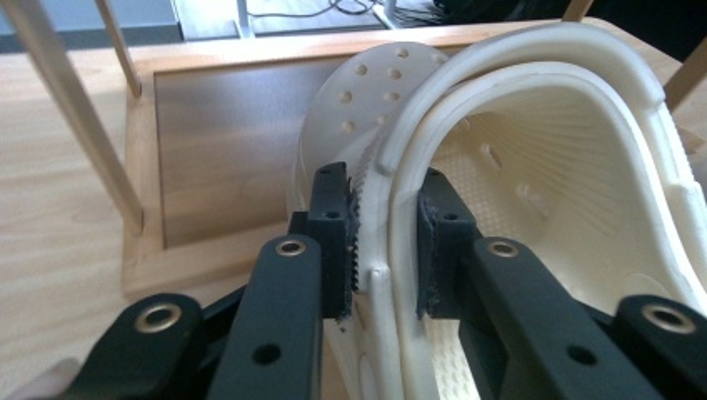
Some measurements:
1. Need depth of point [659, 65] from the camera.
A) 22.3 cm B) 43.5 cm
B
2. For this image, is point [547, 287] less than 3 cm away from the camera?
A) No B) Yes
A
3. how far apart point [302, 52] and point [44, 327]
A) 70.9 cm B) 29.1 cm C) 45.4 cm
B
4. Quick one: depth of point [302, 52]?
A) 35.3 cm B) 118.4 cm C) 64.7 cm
A
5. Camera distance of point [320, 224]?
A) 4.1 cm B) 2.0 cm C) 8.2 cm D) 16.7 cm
C
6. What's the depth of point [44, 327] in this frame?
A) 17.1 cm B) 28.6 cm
A
